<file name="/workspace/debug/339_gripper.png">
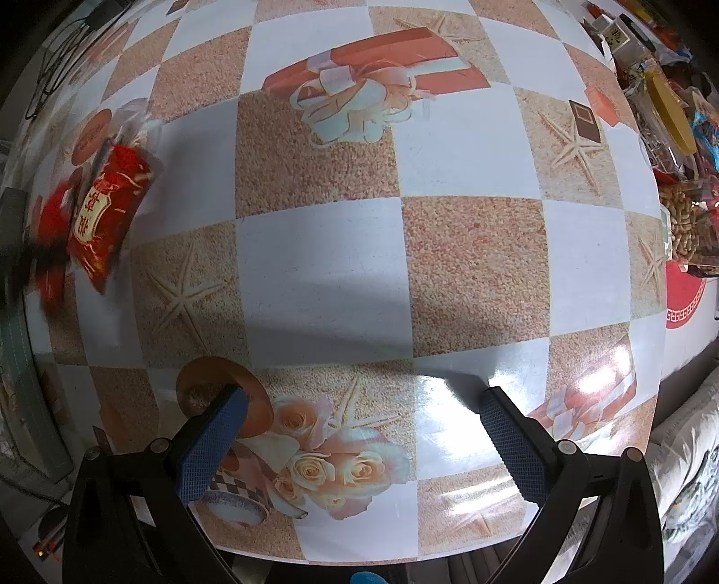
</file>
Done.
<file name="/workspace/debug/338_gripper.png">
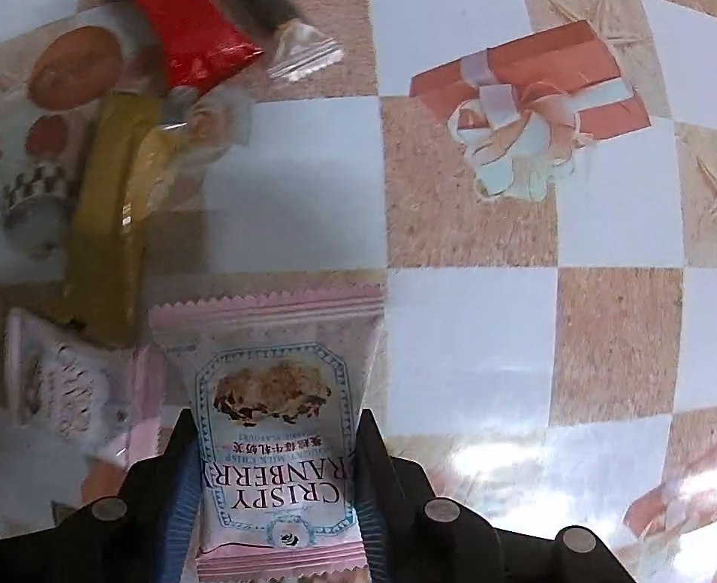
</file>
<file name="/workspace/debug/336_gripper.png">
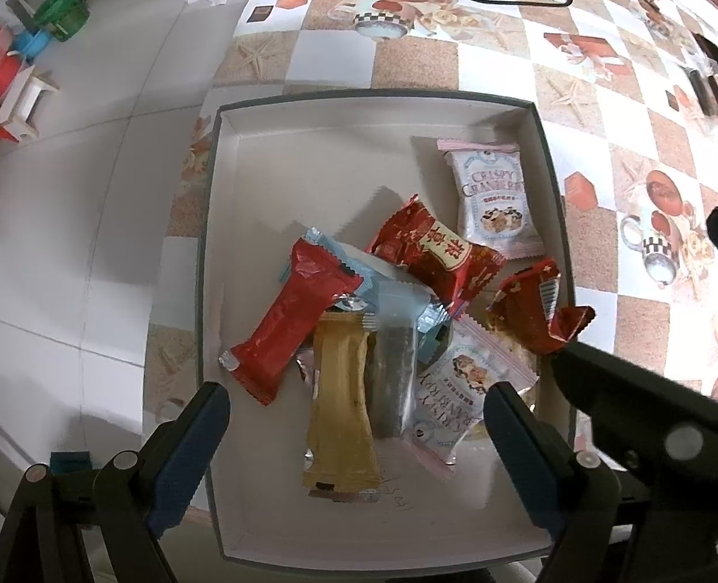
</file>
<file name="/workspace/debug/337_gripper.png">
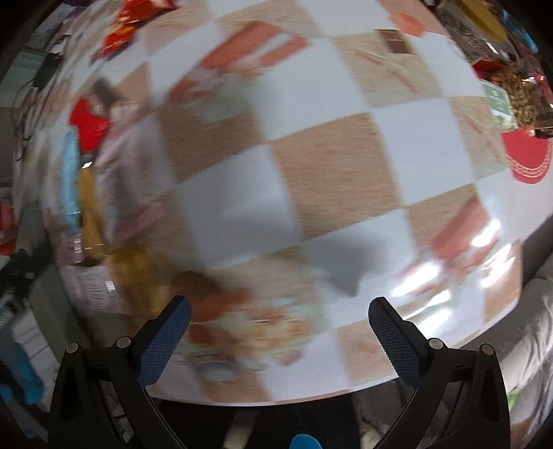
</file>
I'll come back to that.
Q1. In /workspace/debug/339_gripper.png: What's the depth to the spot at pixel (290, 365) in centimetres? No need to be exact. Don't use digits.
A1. Thirteen centimetres.

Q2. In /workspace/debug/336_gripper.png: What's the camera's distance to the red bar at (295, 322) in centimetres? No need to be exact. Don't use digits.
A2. Eighteen centimetres.

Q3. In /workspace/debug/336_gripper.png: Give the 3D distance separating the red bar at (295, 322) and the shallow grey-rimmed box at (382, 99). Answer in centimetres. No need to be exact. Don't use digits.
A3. Fifteen centimetres.

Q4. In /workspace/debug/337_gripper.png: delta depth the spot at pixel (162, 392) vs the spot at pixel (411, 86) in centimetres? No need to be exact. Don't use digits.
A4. Seven centimetres.

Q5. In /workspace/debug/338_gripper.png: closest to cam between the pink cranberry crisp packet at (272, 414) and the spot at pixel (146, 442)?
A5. The pink cranberry crisp packet at (272, 414).

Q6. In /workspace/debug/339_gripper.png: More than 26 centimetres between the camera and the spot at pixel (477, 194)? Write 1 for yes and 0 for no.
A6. 0

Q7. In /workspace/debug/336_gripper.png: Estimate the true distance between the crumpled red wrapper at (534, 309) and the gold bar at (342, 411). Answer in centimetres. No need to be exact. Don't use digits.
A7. Eleven centimetres.

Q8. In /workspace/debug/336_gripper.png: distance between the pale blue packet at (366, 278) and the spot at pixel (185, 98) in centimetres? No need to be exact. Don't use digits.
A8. One hundred three centimetres.

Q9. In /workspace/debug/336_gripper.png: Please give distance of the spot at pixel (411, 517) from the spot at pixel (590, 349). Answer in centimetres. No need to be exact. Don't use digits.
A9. Eighteen centimetres.

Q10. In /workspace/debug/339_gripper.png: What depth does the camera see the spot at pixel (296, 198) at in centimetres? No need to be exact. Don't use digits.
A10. Twelve centimetres.

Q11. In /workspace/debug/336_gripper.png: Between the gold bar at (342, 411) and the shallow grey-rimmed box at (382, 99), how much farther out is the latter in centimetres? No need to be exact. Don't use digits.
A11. Three centimetres.

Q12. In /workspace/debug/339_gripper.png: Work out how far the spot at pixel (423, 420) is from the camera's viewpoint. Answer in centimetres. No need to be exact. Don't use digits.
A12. Thirteen centimetres.

